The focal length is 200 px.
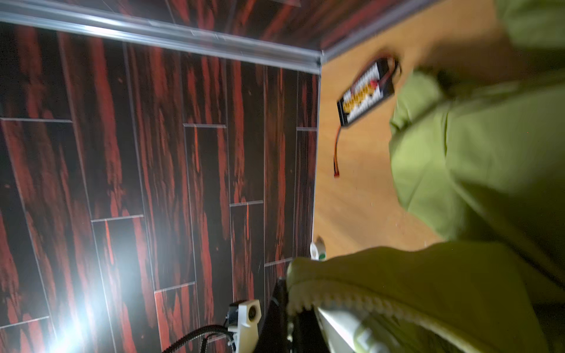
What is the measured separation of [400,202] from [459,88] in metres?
0.17

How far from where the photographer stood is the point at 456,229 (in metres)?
0.24

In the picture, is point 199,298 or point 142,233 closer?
point 142,233

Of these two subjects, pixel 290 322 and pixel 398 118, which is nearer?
pixel 290 322

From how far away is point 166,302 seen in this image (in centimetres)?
60.8

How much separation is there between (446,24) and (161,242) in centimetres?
75.7

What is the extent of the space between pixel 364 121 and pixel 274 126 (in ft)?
0.96

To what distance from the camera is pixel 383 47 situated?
37.2cm

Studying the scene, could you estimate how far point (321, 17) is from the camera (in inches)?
15.58

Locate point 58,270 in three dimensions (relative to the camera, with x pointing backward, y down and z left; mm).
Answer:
(-491, 224, 569)

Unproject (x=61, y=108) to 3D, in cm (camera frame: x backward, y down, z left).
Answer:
(-43.8, -13.6, 50.1)

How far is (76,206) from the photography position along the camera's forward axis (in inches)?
18.89

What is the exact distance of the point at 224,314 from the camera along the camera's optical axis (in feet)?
2.28

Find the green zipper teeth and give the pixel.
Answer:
(352,301)

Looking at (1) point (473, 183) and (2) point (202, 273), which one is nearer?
(1) point (473, 183)

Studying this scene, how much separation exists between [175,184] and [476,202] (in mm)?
621

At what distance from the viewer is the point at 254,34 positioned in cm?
48.2

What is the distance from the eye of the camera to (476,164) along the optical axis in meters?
0.21
